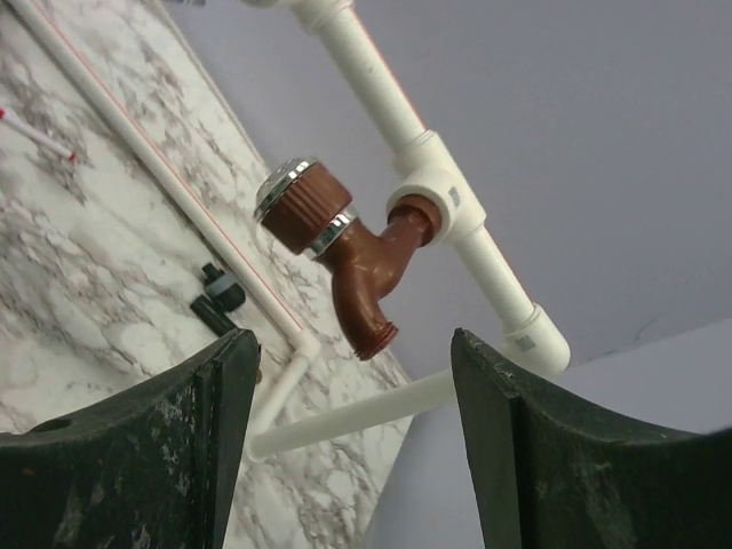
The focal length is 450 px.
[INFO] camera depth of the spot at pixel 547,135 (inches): 23.9
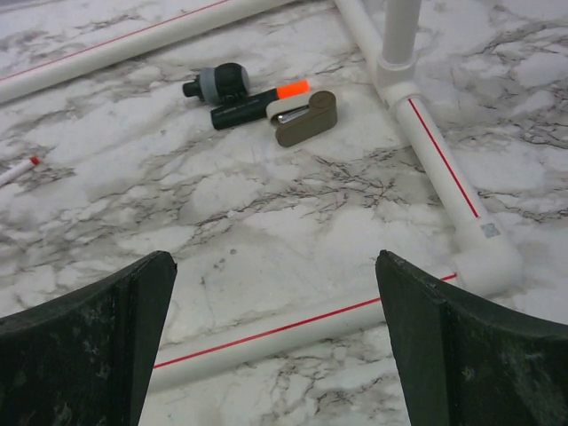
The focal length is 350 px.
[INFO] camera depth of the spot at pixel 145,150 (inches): 14.5
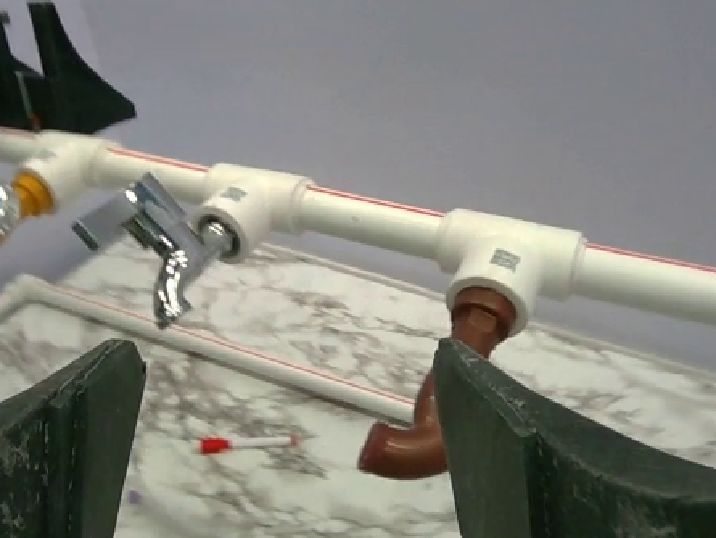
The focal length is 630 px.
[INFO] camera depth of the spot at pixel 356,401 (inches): 29.0
